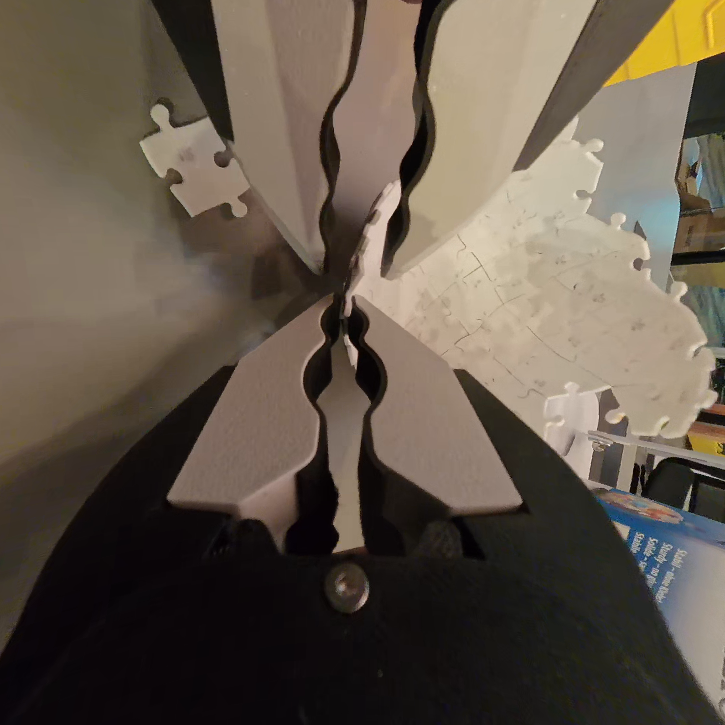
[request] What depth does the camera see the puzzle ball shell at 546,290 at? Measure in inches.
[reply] Relative to the camera, the puzzle ball shell at 546,290 sits at a depth of 7.3 inches.
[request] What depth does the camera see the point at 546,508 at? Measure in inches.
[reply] Relative to the camera, the point at 546,508 sits at a depth of 2.7 inches.
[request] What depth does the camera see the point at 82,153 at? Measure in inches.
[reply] Relative to the camera, the point at 82,153 sits at a depth of 4.1 inches.
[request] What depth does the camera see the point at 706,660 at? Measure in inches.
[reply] Relative to the camera, the point at 706,660 sits at a depth of 6.7 inches.
